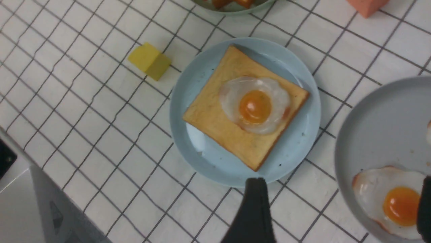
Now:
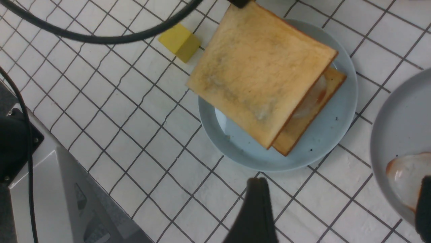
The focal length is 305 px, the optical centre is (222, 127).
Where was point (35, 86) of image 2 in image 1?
[8, 105]
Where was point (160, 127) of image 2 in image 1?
[133, 145]
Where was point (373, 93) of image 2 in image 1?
[336, 109]
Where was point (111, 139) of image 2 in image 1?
[85, 157]
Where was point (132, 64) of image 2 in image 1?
[104, 83]
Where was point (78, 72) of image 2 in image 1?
[52, 91]
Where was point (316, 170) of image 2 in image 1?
[286, 185]
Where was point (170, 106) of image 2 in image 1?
[142, 123]
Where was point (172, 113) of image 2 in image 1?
[144, 131]
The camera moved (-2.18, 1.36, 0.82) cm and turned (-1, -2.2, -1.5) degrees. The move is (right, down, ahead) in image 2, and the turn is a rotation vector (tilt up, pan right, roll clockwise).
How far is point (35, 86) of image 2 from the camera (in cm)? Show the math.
In image 1: (8, 105)
Lens distortion: small
With the camera's turn undone = (8, 105) rotated by (1, 2.2, 1.5) degrees = (25, 95)
Shift in x = 25 - 35 = -10 px
Pixels from centre = 25 - 222 = -197 px
Depth = (focal length · move right - pixels from centre · move ahead) / shift = (305 · (-2.18) - (-197) · 0.82) / (-10) = (-664.9 - (-161.54)) / (-10) = -503.36 / (-10) = 50.3 cm
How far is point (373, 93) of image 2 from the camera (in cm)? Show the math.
In image 1: (336, 109)
Lens distortion: small
With the camera's turn undone = (336, 109) rotated by (1, 2.2, 1.5) degrees = (350, 107)
Shift in x = 350 - 373 = -23 px
Pixels from centre = 350 - 222 = 128 px
Depth = (focal length · move right - pixels from centre · move ahead) / shift = (305 · (-2.18) - 128 · 0.82) / (-23) = (-664.9 - 104.96) / (-23) = -769.86 / (-23) = 33.5 cm
